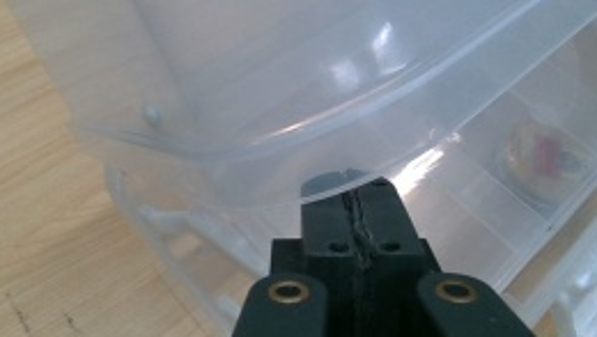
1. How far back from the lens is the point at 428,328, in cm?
around 6.9 cm
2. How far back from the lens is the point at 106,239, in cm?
around 31.1 cm
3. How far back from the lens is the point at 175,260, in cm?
around 30.3 cm
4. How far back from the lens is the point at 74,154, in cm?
around 34.3 cm
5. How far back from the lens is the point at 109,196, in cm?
around 32.8 cm
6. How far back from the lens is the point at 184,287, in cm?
around 29.9 cm
